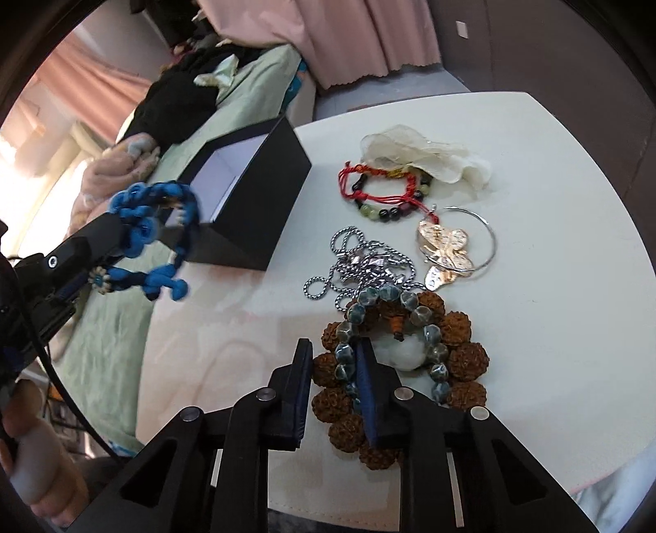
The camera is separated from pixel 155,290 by 94 millimetres.
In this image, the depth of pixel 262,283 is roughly 177 millimetres.
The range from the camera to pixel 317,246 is 175 millimetres.
